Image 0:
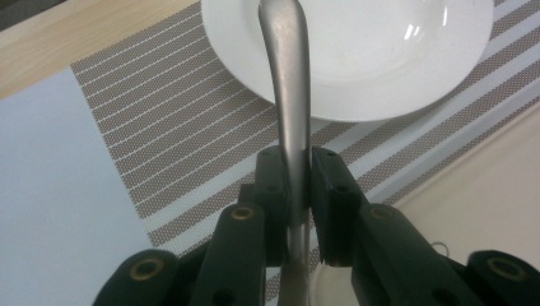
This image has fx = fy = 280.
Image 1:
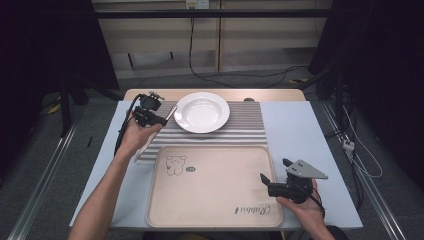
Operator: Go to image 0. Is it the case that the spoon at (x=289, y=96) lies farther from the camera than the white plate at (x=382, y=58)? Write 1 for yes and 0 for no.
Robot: 0
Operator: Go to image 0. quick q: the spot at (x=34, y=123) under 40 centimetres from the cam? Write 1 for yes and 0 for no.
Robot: 1
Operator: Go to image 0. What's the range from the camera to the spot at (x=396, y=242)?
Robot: 6.0 centimetres
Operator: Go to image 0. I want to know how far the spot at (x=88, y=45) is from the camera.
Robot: 26.0 centimetres
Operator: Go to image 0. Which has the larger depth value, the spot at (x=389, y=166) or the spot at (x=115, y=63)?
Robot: The spot at (x=115, y=63)
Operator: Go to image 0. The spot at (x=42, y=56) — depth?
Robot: 25.8 centimetres
